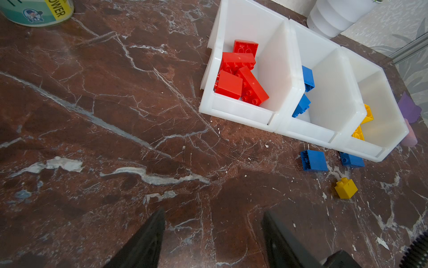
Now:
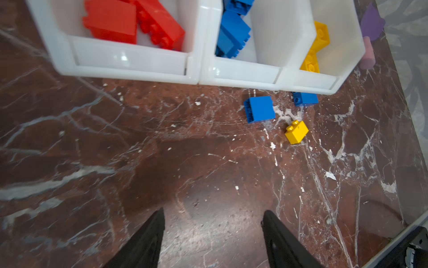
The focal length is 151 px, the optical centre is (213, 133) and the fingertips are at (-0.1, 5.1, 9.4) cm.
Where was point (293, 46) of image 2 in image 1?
[347, 118]
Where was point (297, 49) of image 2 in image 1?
[351, 121]
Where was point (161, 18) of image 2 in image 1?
[256, 87]
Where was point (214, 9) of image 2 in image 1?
[300, 90]
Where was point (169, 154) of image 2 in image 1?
[245, 180]
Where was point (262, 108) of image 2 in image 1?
[318, 160]
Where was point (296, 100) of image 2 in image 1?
[344, 160]
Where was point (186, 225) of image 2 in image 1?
[253, 246]
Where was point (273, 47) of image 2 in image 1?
[327, 116]
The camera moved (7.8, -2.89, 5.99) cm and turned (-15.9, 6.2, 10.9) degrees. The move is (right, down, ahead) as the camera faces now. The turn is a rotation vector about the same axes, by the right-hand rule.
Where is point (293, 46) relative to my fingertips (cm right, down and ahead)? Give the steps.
In image 1: (347, 118)
Lens distortion: small
With the camera's turn undone = (347, 118) rotated by (15.9, -6.2, -10.9) degrees = (321, 52)
Parallax in x = 321 - 293 = 28 px
Pixels from centre = 321 - 213 = 108 px
Depth = (focal length · move right - pixels from centre · move ahead) / parallax = (151 · 7.8 - 108 · 5.99) / 28 = (1177.8 - 646.92) / 28 = 530.88 / 28 = 19.0 cm
Right of the camera ≈ 10.1 cm
Down from the camera ≈ -10.2 cm
Offset = (right, down, depth) - fingertips = (10.1, -10.2, 19.0) - (-0.1, 5.1, 9.4) = (10.2, -15.3, 9.6) cm
Would the fingertips close on that exact spot? no
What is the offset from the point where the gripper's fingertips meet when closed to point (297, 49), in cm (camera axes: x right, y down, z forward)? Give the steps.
In image 1: (351, 121)
Lens distortion: small
With the camera's turn undone = (351, 121) rotated by (15.9, -6.2, -10.9) degrees = (325, 55)
Parallax in x = 325 - 297 = 28 px
Pixels from centre = 325 - 213 = 112 px
Depth = (focal length · move right - pixels from centre · move ahead) / parallax = (151 · 7.8 - 112 · 5.99) / 28 = (1177.8 - 670.88) / 28 = 506.92 / 28 = 18.1 cm
Right of the camera ≈ 10.1 cm
Down from the camera ≈ -9.4 cm
Offset = (right, down, depth) - fingertips = (10.1, -9.4, 18.1) - (-0.1, 5.1, 9.4) = (10.2, -14.5, 8.7) cm
Would the fingertips close on that exact spot? no
